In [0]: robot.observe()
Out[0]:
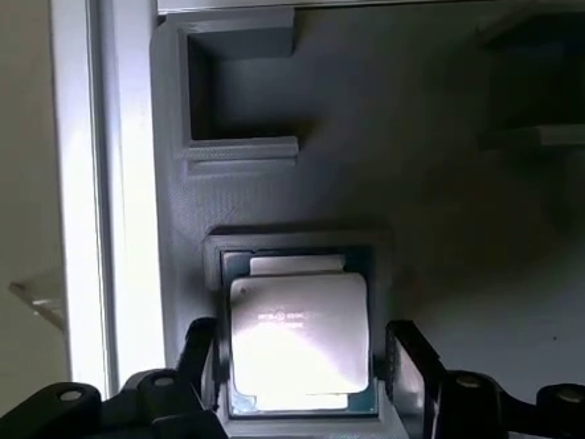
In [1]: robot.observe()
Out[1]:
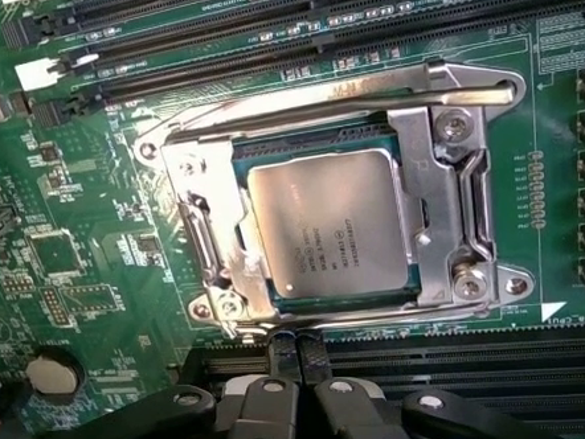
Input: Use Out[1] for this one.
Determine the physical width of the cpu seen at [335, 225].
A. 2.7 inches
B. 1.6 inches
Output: B.
